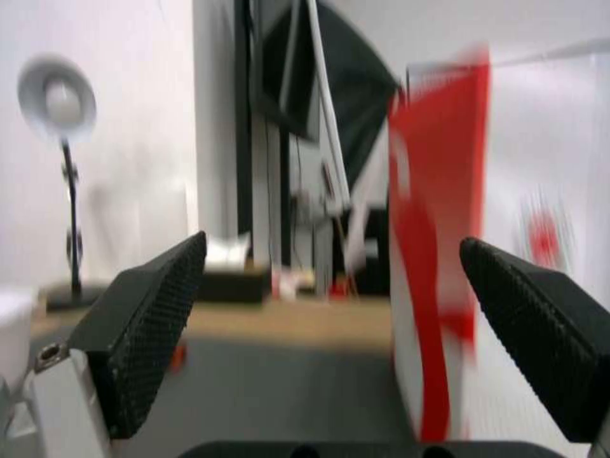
The range from the camera to the point at [401, 341] is 36 centimetres.
Along the camera's viewing axis, the point at [538, 345] is 8 centimetres out.
From where the picture was taken, the point at [171, 56] is about 86 centimetres away.
The camera sees the point at [515, 278] at a depth of 9 centimetres.
The point at [430, 373] has a depth from the camera of 28 centimetres.
The point at [193, 418] appears at a camera distance of 40 centimetres.
The camera depth at the point at [270, 152] is 131 centimetres.
The point at [515, 278] and the point at [171, 56] are 97 centimetres apart.
